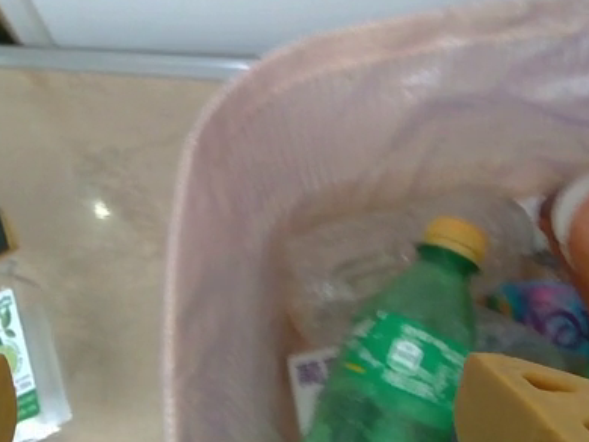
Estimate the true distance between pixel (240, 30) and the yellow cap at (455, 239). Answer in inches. 21.5
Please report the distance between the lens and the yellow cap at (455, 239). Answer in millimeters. 295
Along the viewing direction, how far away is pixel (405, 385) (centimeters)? 26.0
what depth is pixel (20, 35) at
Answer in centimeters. 86.2
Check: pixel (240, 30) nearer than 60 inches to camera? Yes
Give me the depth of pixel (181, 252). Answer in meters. 0.222
